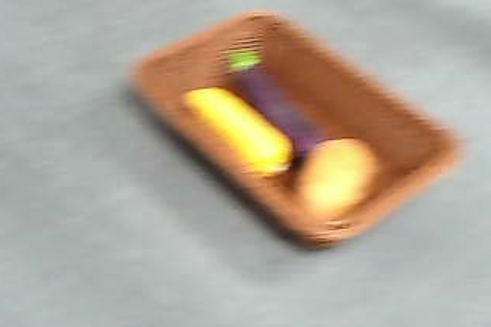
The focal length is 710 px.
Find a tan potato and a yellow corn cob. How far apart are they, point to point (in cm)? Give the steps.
Tan potato: at (340, 168), depth ≈ 64.0 cm
Yellow corn cob: at (257, 140), depth ≈ 63.7 cm
Difference across the image ≈ 7.9 cm
Depth difference = 64.0 - 63.7 = 0.3 cm
Total distance = √(difference across the image² + depth difference²) = √(7.9² + 0.3²) = 7.9 cm
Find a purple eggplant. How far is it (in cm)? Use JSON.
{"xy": [257, 86], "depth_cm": 71.1}
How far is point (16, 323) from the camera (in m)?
0.58
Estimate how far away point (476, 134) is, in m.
0.75
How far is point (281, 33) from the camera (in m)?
0.73
